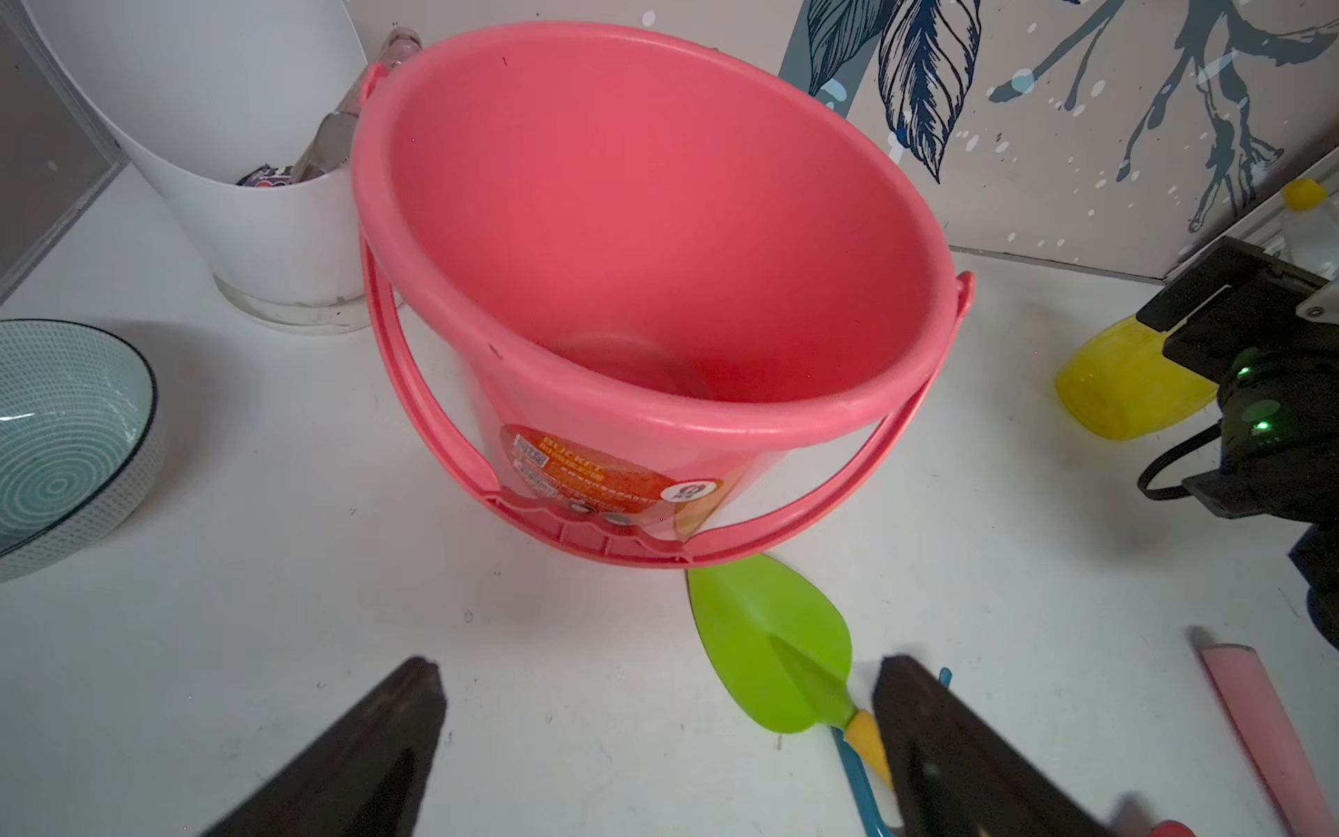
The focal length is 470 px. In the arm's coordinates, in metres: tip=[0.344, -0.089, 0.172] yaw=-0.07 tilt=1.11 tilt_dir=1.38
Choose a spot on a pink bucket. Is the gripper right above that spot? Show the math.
Pink bucket: pixel (653, 427)
Where the gripper would land: (583, 732)
Error right in the image: about -0.005 m (measured in the arm's xy plane; from this camera angle, the point appears right of the landing spot)
Error up in the image: about 0.047 m
Image right, in the arm's axes = (cos(yaw), sin(yaw)) = (cos(-0.07), sin(-0.07)) = (0.998, -0.070)
Image up, in the arm's axes = (-sin(yaw), cos(yaw)) = (0.070, 0.998)
Move = error right * image right + error up * image up = -0.005 * (0.998, -0.070) + 0.047 * (0.070, 0.998) = (-0.002, 0.047) m
Goal = tip + move = (0.344, -0.089) + (-0.002, 0.047) = (0.342, -0.042) m
Distance to move = sqrt((-0.002)^2 + 0.047^2) = 0.047 m
Lined up (within 0.02 m)? 0.047 >= 0.02, so no
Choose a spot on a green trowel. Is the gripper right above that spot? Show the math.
Green trowel: pixel (775, 646)
Where the gripper would land: (583, 732)
Error right in the image: about 0.103 m
Error up in the image: about 0.039 m
Image right, in the arm's axes = (cos(yaw), sin(yaw)) = (cos(-0.07), sin(-0.07)) = (0.998, -0.070)
Image up, in the arm's axes = (-sin(yaw), cos(yaw)) = (0.070, 0.998)
Move = error right * image right + error up * image up = 0.103 * (0.998, -0.070) + 0.039 * (0.070, 0.998) = (0.106, 0.032) m
Goal = tip + move = (0.344, -0.089) + (0.106, 0.032) = (0.450, -0.057) m
Distance to move = sqrt(0.106^2 + 0.032^2) = 0.111 m
Lined up (within 0.02 m)? 0.111 >= 0.02, so no
